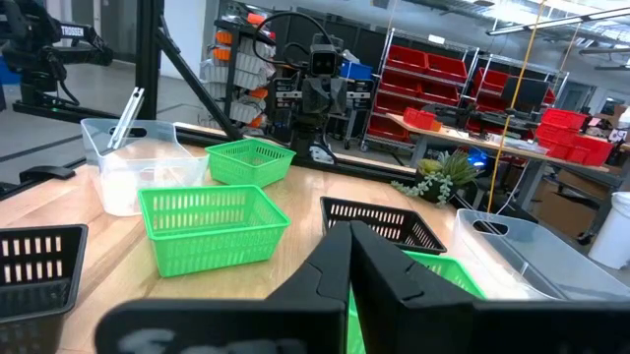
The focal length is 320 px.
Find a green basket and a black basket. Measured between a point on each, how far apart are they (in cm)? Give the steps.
Green basket: pixel (195, 242), depth ≈ 31.3 cm
Black basket: pixel (399, 225), depth ≈ 48.7 cm
Offset in the image plane ≈ 24.5 cm
Depth offset = 48.7 − 31.3 = 17.4 cm
Distance = √(offset in the image plane² + depth offset²) = √(24.5² + 17.4²) = 30.1 cm
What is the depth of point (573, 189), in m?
3.135
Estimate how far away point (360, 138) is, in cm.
491.2
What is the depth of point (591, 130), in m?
2.835
